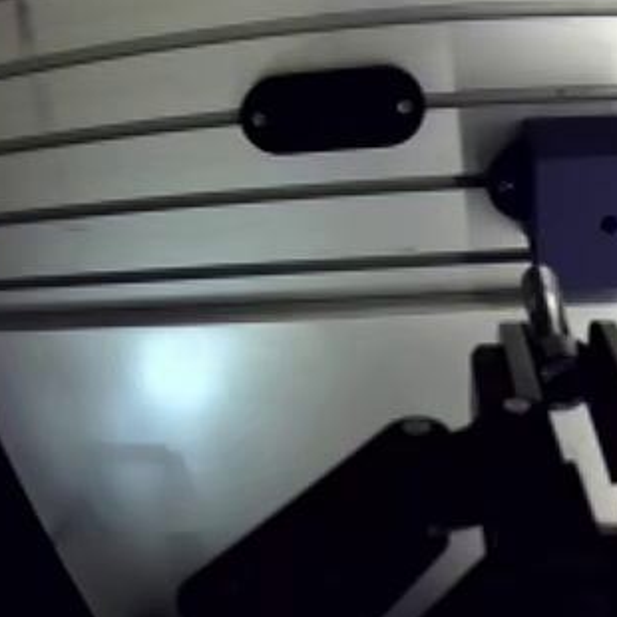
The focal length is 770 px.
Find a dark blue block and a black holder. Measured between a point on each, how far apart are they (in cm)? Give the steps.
Dark blue block: pixel (600, 223), depth ≈ 37.7 cm
Black holder: pixel (333, 110), depth ≈ 40.7 cm
Gap in the image plane ≈ 15.2 cm
Depth gap = 40.7 − 37.7 = 3.0 cm
Total distance = √(gap in the image plane² + depth gap²) = √(15.2² + 3.0²) = 15.5 cm
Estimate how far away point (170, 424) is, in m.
0.524
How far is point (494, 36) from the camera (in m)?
0.402
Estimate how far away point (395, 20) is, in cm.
40.4
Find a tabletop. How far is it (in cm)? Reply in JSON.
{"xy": [182, 373], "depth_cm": 50.1}
